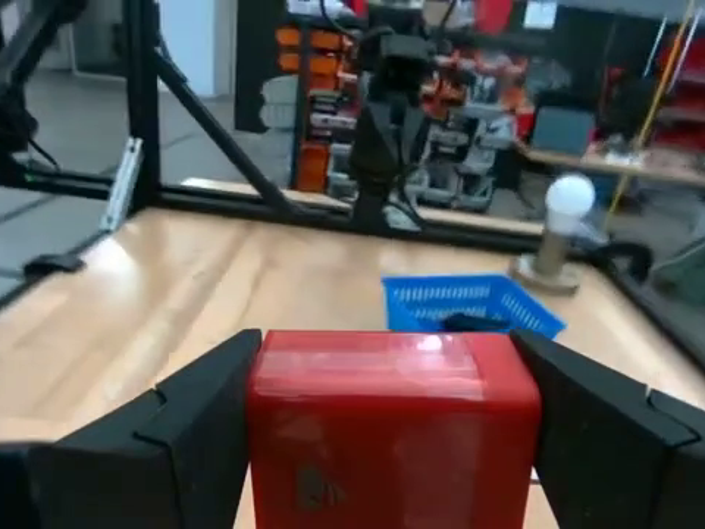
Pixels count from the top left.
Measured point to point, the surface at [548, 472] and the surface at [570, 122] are 89.6 inches apart.
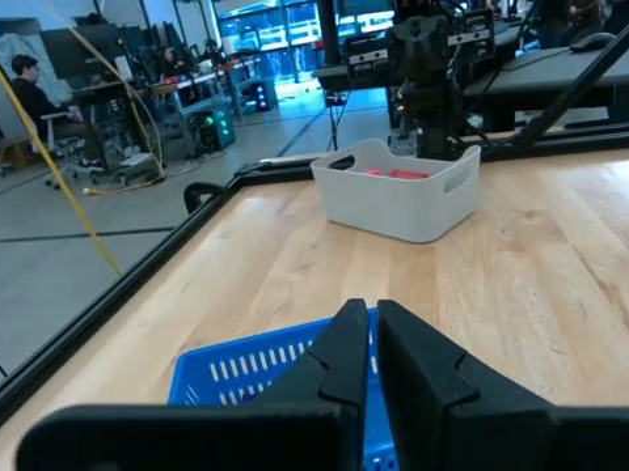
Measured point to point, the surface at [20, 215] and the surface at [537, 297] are 177.7 inches apart.
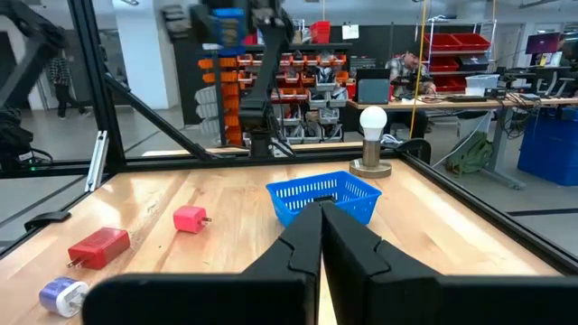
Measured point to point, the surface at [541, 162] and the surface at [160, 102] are 188.2 inches apart.
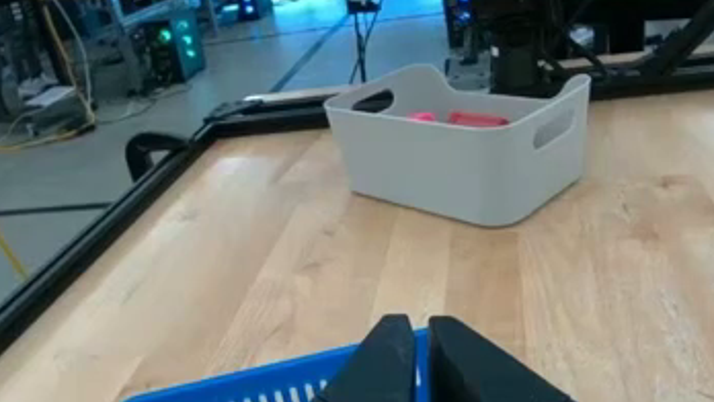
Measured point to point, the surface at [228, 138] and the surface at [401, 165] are 13.4 inches apart.
